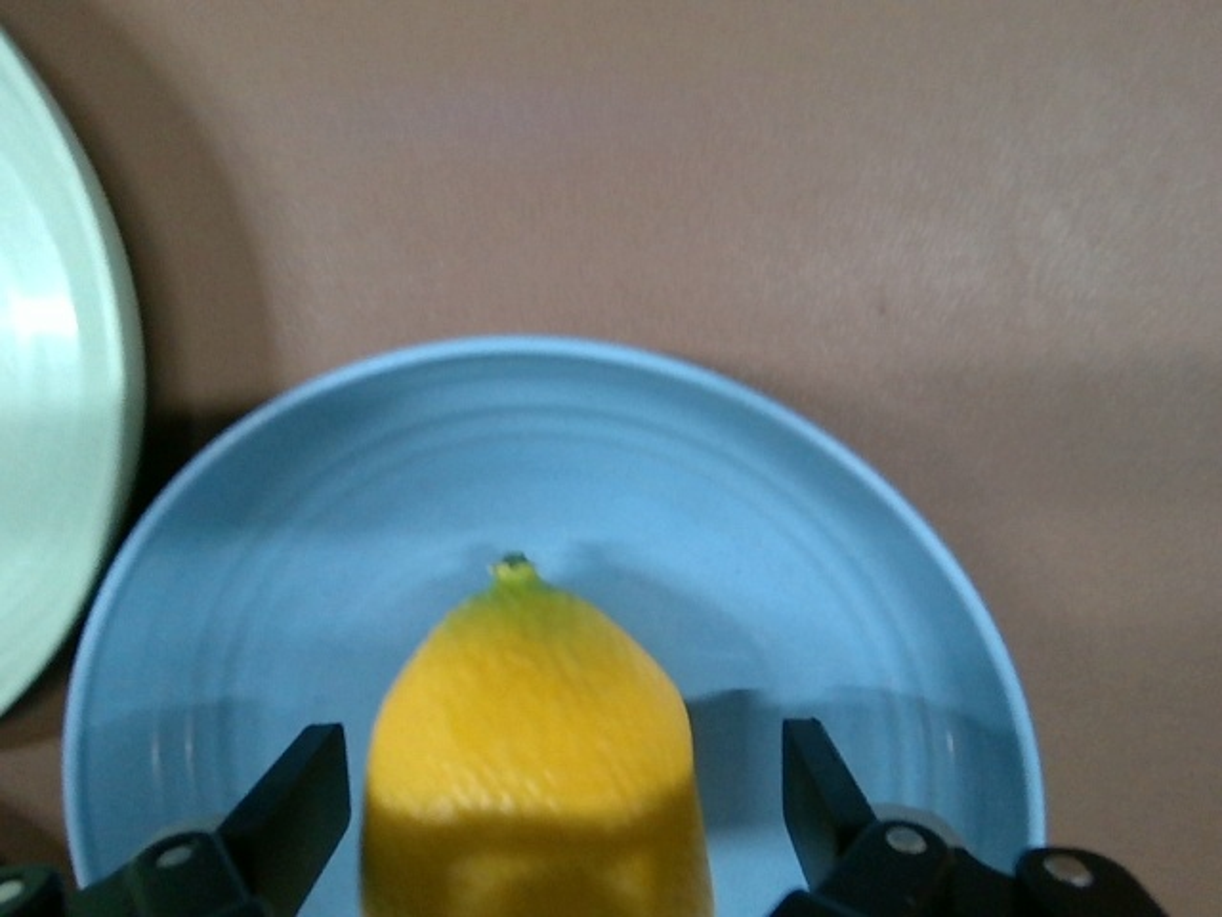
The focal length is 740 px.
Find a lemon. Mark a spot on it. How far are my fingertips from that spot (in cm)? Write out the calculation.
Where the fingertips would meet: pixel (566, 730), depth ≈ 16.4 cm
Lemon: pixel (531, 768), depth ≈ 11.2 cm
Forward = object depth - fingertip depth = 11.2 - 16.4 = -5.2 cm
Right of the fingertips ≈ -0.2 cm
Down from the fingertips ≈ -1.3 cm
Straight-line distance = sqrt(forward^2 + right^2 + down^2) = sqrt((-5.2)^2 + (-0.2)^2 + (-1.3)^2) = 5.4 cm
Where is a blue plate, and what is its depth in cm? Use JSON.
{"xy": [273, 591], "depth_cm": 15.9}
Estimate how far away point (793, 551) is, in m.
0.148
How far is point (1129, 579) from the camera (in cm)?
15.6
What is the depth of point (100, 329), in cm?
14.8
